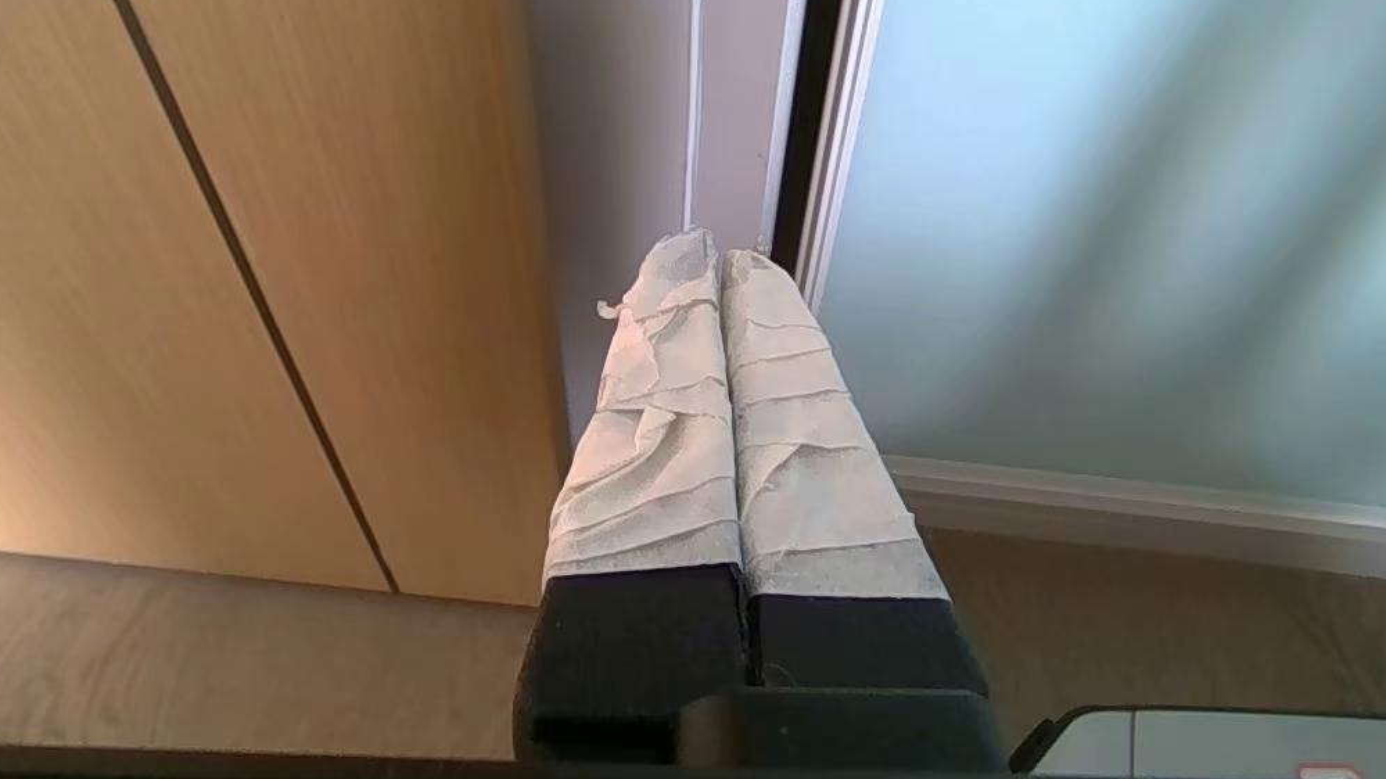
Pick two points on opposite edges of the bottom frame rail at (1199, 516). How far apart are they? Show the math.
Actual span ≈ 6.0 cm
Edge pixels: (1194, 558), (1202, 492)
Apparent span = sqrt((1202 - 1194)^2 + (558 - 492)^2) = 66 px
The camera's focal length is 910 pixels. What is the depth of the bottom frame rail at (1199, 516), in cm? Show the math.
Distance from the camera = focal length * actual span / apparent span = 910 * 6.0 / 66 = 82.7 cm
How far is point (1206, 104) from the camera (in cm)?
50.9
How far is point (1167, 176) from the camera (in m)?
0.55
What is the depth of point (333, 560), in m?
0.73
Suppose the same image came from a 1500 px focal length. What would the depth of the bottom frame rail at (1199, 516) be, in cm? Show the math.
Distance from the camera = focal length * actual span / apparent span = 1500 * 6.0 / 66 = 136.4 cm
